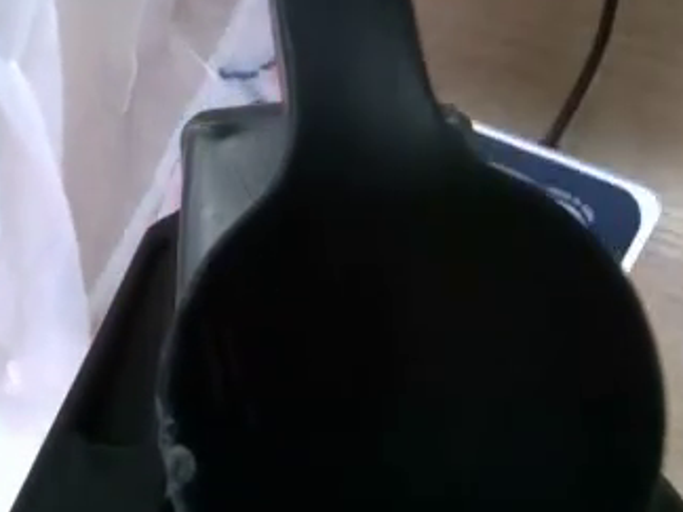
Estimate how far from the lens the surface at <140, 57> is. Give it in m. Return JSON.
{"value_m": 0.357}

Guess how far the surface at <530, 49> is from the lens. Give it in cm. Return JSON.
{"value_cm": 31.3}

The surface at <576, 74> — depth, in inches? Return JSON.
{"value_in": 12.1}

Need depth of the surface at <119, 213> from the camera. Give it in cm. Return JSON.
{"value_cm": 35.4}

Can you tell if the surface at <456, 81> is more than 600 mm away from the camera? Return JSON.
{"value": false}

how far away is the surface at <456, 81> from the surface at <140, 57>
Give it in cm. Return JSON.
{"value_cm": 16.3}

